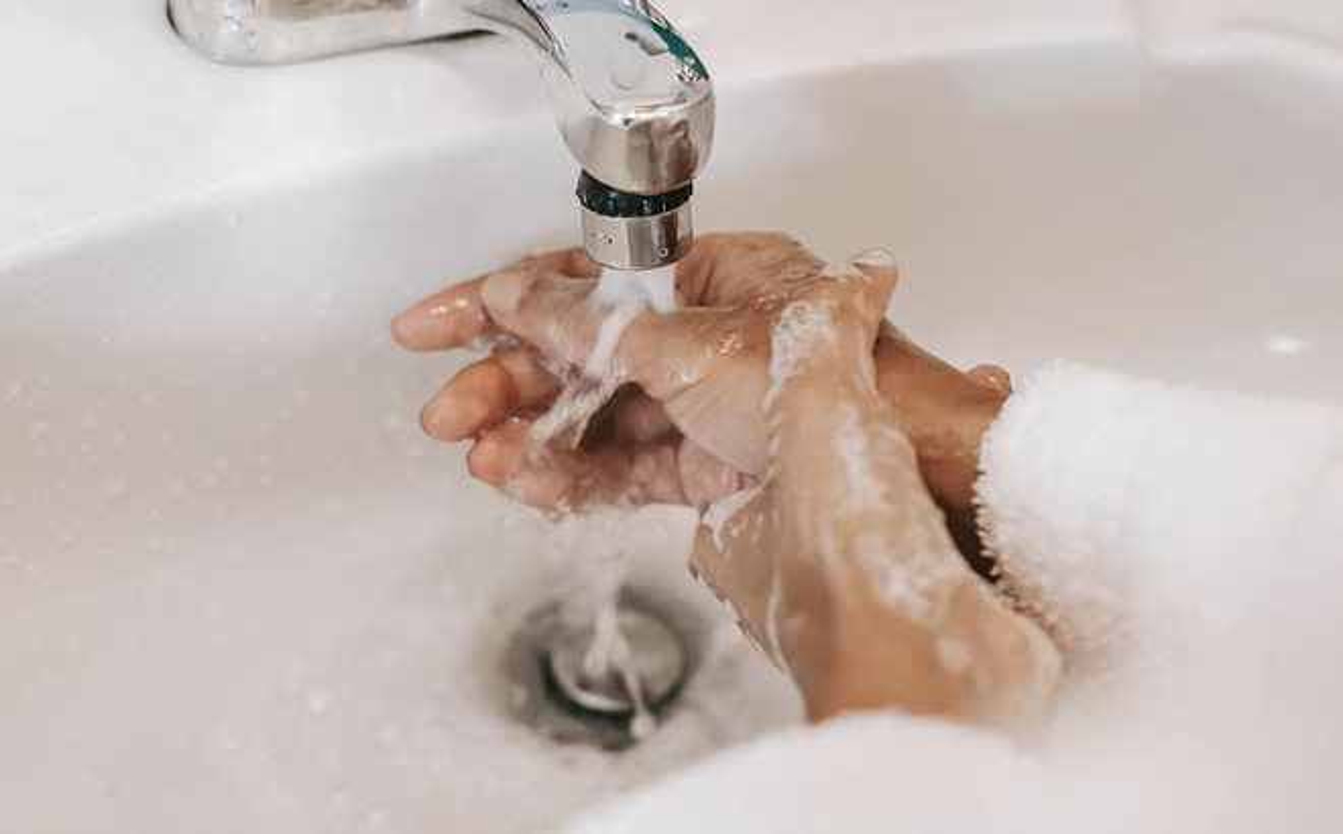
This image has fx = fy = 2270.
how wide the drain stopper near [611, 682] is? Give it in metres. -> 0.036 metres
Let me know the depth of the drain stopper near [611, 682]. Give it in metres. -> 0.607 metres
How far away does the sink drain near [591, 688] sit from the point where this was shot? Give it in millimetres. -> 605 millimetres
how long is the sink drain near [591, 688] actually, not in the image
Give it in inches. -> 2.0 inches
